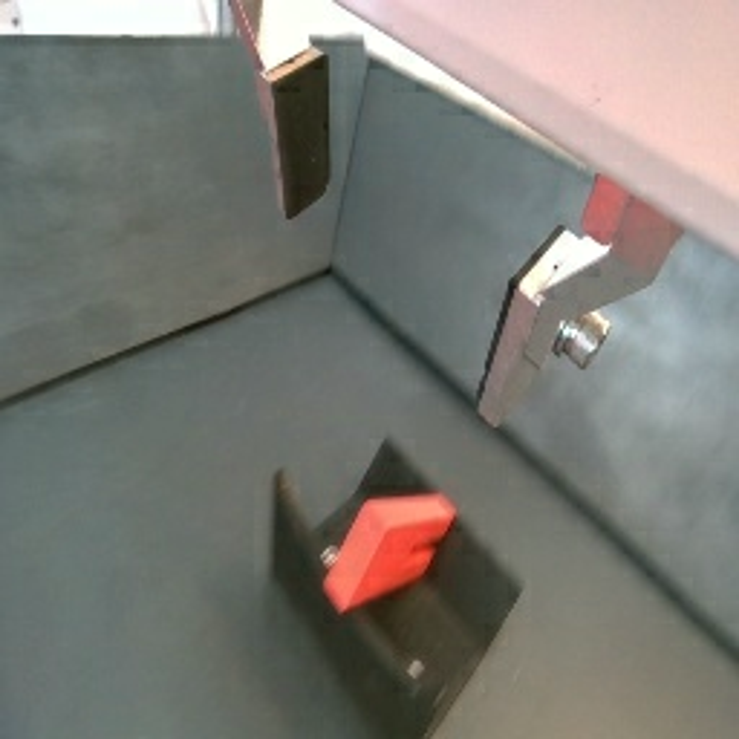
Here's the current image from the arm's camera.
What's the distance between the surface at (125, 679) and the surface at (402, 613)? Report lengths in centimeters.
16.2 cm
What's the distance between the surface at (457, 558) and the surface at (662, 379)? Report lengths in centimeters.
21.4 cm
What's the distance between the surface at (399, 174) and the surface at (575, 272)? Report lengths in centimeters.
45.2 cm
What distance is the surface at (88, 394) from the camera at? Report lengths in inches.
14.4 in
